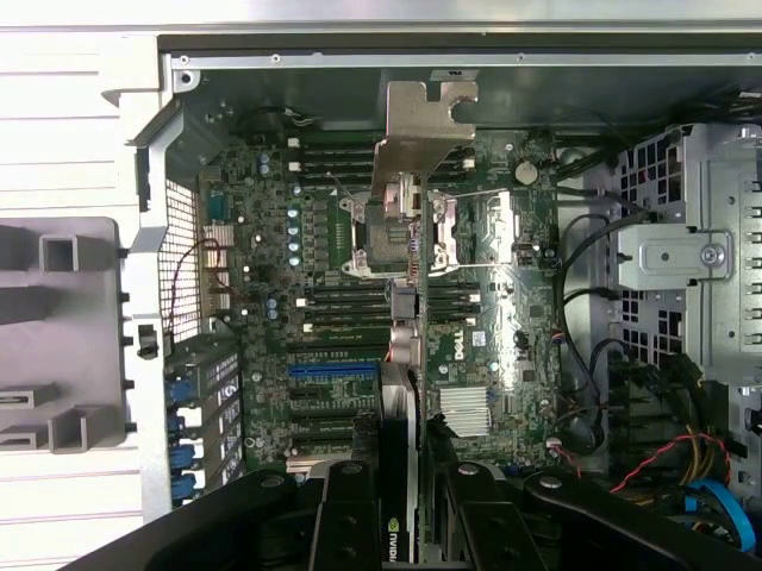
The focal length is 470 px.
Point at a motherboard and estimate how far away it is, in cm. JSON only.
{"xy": [303, 296], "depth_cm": 40.6}
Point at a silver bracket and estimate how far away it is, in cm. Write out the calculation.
Position in the image: (664, 256)
Opposite edges: (675, 224), (675, 288)
Apparent size = 288 - 224 = 64 px
True size ≈ 4.7 cm
Depth = focal length × true size / apparent size = 470 × 4.7 / 64 = 34.5 cm
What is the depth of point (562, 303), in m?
0.417
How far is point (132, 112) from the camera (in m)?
0.256
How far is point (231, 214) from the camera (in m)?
0.403
